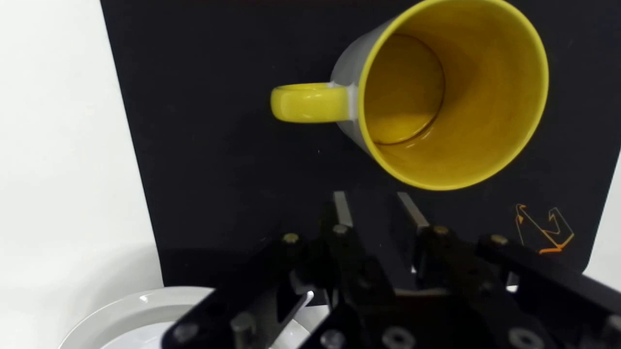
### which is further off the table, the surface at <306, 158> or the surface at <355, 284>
The surface at <355, 284>

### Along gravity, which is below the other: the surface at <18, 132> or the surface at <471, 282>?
The surface at <18, 132>

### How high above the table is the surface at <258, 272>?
0.148 metres

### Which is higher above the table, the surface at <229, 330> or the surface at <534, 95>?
The surface at <229, 330>

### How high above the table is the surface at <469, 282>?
0.165 metres

